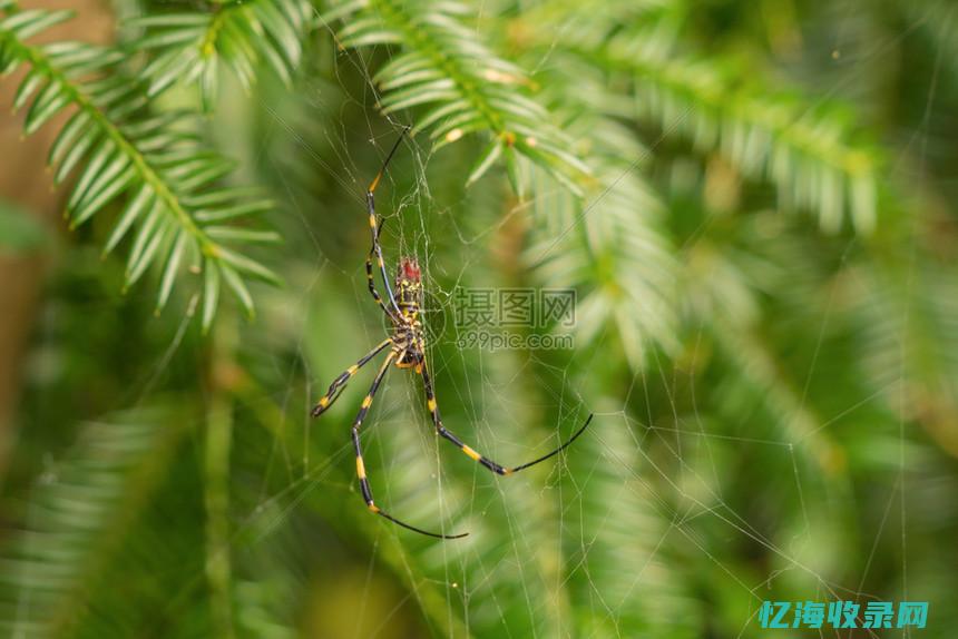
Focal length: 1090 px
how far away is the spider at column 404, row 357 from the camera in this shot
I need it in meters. 0.204m.
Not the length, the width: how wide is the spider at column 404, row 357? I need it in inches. 2.0in.
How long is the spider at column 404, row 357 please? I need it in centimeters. 7.5cm.
